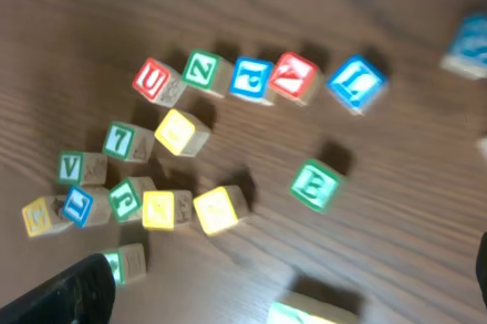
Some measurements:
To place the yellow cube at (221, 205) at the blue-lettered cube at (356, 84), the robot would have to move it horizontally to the right in the image.
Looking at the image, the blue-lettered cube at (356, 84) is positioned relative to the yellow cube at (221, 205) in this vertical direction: up.
